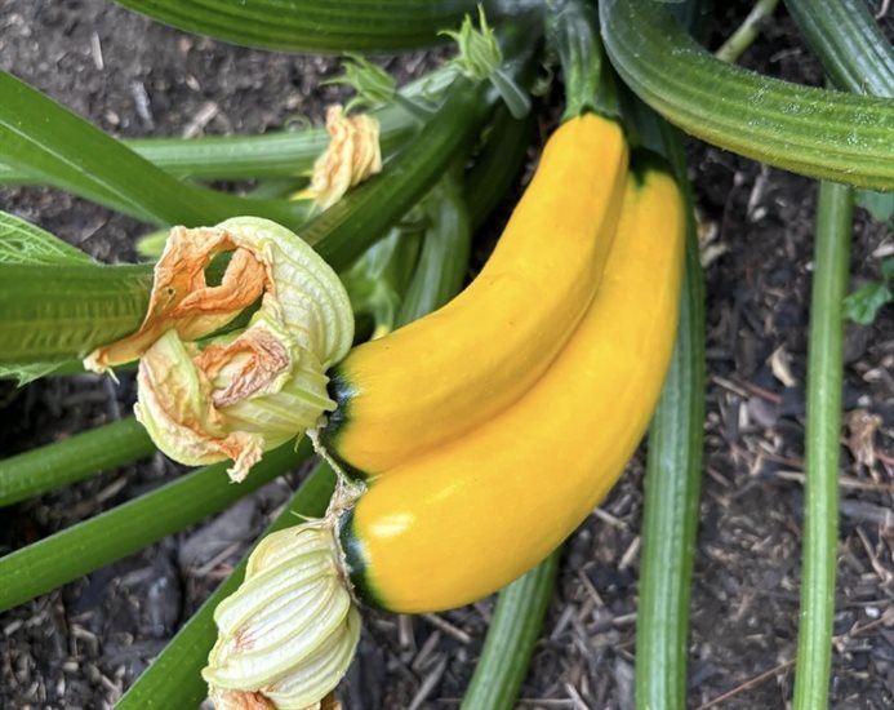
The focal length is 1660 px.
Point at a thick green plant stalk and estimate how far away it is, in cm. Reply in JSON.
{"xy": [439, 252], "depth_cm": 68.9}
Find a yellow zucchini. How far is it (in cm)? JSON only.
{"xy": [533, 440], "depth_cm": 54.4}
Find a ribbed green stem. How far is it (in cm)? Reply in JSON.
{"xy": [401, 180], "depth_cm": 62.3}
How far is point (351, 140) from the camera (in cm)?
62.2
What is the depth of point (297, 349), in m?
0.50
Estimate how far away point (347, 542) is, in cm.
52.9
